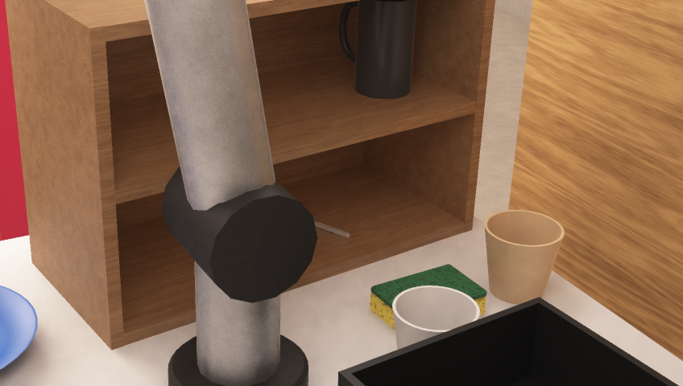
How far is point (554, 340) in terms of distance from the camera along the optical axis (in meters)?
0.97

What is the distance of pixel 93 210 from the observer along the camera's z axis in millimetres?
987

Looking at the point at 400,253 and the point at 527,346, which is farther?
the point at 400,253

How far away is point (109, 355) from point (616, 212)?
721 millimetres

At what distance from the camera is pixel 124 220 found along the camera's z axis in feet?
4.04

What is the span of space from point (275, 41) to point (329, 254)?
26.5 centimetres

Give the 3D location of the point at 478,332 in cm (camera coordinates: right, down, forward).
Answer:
(12.1, 12.3, 94.6)

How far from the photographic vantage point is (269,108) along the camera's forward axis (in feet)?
3.82

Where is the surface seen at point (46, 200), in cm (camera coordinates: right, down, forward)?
(-30.1, 0.8, 109.0)

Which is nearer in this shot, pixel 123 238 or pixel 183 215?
pixel 183 215

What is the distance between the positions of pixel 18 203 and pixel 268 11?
168.4cm

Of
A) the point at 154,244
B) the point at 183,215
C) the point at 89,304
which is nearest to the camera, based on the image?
the point at 183,215

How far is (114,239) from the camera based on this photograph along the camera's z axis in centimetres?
98.8

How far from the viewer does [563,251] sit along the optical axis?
1.53 meters

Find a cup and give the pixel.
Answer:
(520,262)

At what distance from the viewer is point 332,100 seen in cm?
119.4

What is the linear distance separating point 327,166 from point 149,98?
0.954 ft

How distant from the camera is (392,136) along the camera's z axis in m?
1.35
